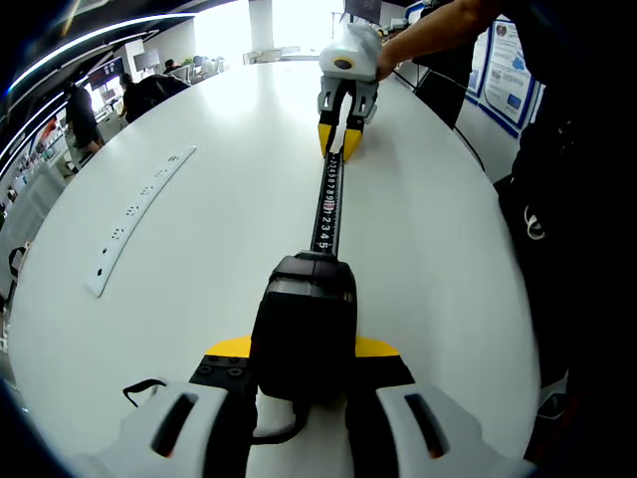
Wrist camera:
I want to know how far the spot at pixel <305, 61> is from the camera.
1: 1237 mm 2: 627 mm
1
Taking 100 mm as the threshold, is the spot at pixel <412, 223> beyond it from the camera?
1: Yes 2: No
1
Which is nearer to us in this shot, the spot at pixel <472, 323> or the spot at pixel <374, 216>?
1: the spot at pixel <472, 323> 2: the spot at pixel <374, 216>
1
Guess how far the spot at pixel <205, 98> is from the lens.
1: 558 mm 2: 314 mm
1
